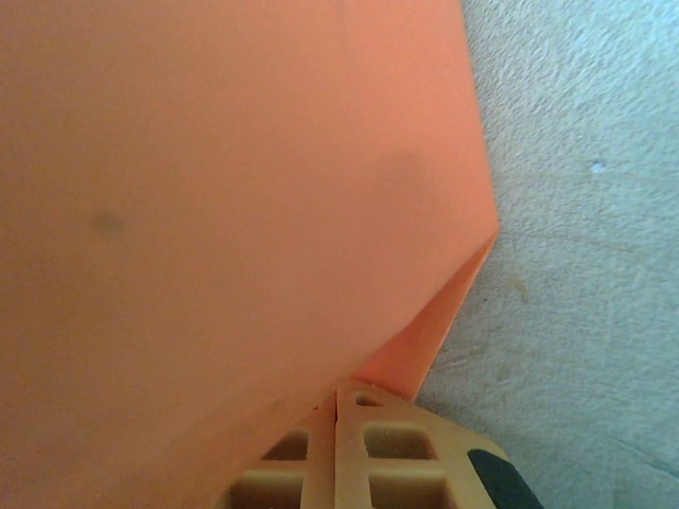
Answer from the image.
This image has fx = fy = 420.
**Question:** Which one is closer to the lens, the surface at column 294, row 178 or the surface at column 421, row 417, in this image?
**Answer:** the surface at column 294, row 178

**Question:** Depth of the surface at column 613, row 295 from the viewer?
**Answer:** 5.7 cm

**Question:** Can you tell how far the surface at column 669, row 159 is from the camera?
**Answer:** 5.1 cm

